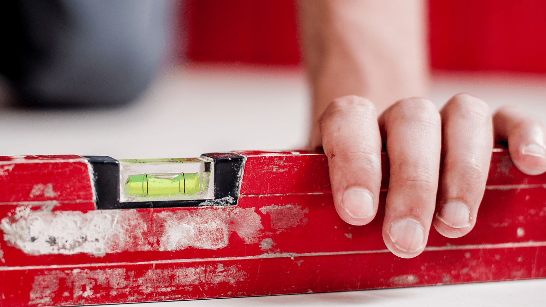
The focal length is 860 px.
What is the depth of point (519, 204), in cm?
30.6
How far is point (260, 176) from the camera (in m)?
0.287
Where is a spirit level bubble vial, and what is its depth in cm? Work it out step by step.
Location: (167, 180)
Opposite edges: (94, 184), (240, 177)
Apparent span = √((240 - 94)² + (184 - 177)²) = 146 px
Physical span ≈ 4.8 cm
Depth = focal length × physical span / apparent span = 860 × 4.8 / 146 = 28.3 cm
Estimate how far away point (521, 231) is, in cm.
30.9
